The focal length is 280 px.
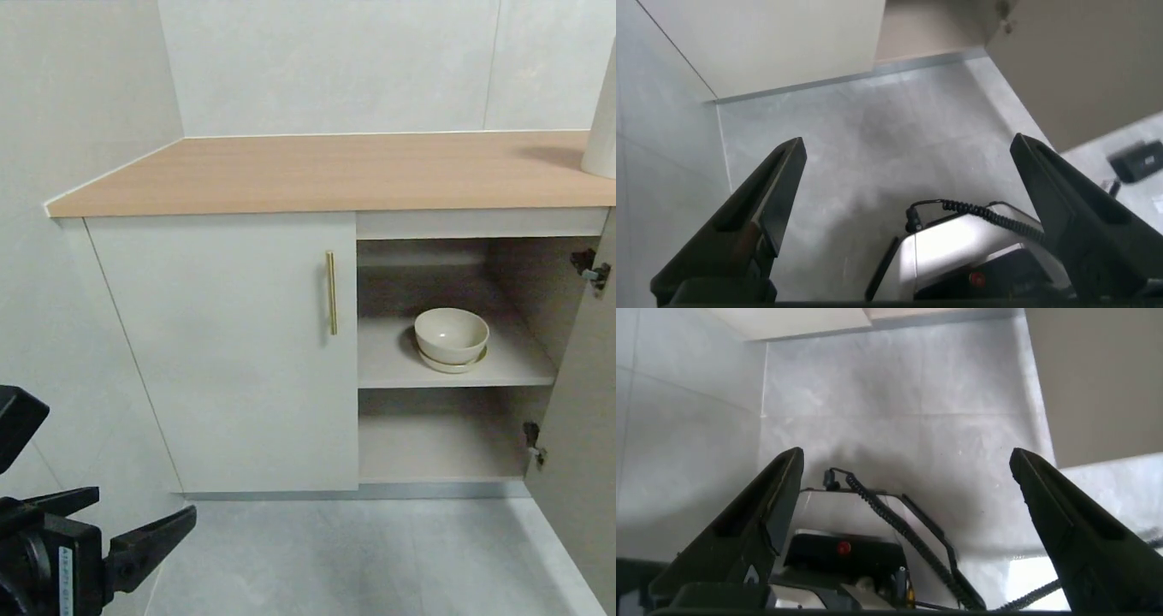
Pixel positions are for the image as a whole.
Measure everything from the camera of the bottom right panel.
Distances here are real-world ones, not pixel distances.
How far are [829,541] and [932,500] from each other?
336mm

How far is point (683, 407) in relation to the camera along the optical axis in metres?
0.746

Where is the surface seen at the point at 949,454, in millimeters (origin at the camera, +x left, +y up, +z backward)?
(-172, 20, -798)

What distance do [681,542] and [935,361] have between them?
0.881 meters

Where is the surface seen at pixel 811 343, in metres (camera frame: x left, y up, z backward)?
(0.255, 0.390, -0.926)

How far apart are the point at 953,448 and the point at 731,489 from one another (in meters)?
0.718

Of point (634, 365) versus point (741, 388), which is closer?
point (634, 365)

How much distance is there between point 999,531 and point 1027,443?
250mm

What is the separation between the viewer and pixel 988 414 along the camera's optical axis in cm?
77.2

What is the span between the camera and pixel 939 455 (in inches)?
31.72

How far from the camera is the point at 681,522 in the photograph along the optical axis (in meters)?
0.766

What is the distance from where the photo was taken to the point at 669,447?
72.3 cm

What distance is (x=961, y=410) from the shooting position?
0.792m

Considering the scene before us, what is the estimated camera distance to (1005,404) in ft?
2.499

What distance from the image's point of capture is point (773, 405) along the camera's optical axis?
3.179ft

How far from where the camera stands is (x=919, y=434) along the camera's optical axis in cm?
82.3

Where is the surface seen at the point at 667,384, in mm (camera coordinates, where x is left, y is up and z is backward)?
(562, 195, -708)

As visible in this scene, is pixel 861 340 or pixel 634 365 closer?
pixel 634 365

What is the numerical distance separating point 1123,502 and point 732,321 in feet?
3.608

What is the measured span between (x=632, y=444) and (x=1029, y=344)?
1.014 m
